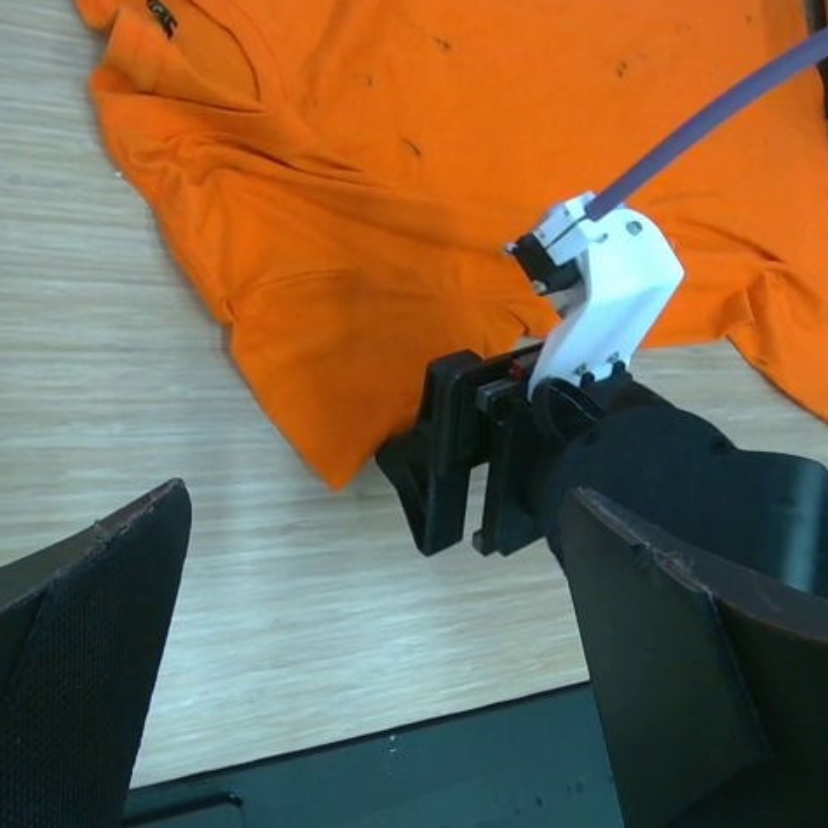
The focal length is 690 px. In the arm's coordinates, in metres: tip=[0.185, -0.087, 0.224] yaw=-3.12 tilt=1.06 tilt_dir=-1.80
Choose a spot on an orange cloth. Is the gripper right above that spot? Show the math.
Orange cloth: pixel (337, 152)
Going straight down, the gripper lands at: (207, 501)
Gap right in the picture ≈ 0.063 m
Gap up in the picture ≈ 0.195 m
Picture right, in the arm's axes = (cos(yaw), sin(yaw)) = (cos(-3.12), sin(-3.12)) = (-1.000, -0.022)
Picture up, in the arm's axes = (-sin(yaw), cos(yaw)) = (0.022, -1.000)
Move = gap right × picture right + gap up × picture up = 0.063 × (-1.000, -0.022) + 0.195 × (0.022, -1.000) = (-0.059, -0.196) m
New position = tip + move = (0.185, -0.087) + (-0.059, -0.196) = (0.126, -0.283) m
Length of the move = √((-0.059)² + (-0.196)²) = 0.205 m
Lined up (within 0.02 m)? 0.205 ≥ 0.02, so no
